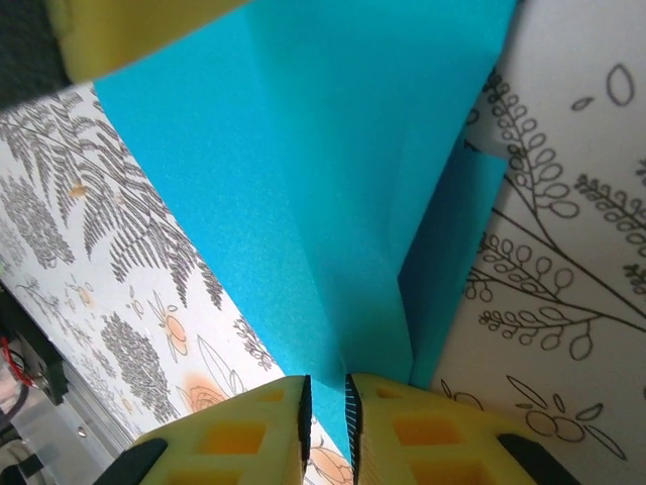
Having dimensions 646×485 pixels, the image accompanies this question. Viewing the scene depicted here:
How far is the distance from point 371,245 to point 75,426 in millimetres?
388

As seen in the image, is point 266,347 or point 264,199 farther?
point 266,347

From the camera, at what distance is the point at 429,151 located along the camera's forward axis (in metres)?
0.06

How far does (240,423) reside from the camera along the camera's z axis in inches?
2.76

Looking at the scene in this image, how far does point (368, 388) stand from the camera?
8.0cm

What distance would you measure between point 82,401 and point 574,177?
1.145ft

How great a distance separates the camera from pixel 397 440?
0.204 ft

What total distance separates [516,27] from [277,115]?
38 millimetres

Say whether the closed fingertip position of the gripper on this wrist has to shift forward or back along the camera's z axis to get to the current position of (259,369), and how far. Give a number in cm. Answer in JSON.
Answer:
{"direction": "forward", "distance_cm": 2.5}

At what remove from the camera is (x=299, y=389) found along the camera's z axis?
80 millimetres

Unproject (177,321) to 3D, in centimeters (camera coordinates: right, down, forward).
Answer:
(-5.3, 2.8, 14.0)

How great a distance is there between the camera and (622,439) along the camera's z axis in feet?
0.20

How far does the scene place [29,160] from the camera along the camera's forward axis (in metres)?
0.17

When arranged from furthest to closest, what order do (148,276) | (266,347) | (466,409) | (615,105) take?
1. (148,276)
2. (266,347)
3. (466,409)
4. (615,105)

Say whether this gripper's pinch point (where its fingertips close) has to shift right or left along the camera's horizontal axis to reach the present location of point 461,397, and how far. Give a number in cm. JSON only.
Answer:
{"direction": "right", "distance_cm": 2.5}

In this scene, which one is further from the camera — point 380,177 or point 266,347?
point 266,347

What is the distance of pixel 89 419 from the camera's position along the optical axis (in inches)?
11.82

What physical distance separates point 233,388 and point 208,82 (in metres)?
0.10

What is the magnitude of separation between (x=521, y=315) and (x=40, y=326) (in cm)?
32.5

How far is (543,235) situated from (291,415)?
51 millimetres

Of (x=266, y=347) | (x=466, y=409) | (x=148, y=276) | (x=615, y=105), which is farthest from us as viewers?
(x=148, y=276)

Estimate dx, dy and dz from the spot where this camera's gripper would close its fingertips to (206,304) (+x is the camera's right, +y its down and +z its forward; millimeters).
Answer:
(-38, -16, 29)

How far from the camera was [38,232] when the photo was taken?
0.20m

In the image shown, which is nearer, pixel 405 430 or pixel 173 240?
pixel 405 430

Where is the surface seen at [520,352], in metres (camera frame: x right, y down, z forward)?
(0.033, 0.018, 0.066)

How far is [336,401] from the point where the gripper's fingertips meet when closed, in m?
0.006

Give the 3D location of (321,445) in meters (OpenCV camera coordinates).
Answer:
(-0.001, 0.059, 0.114)
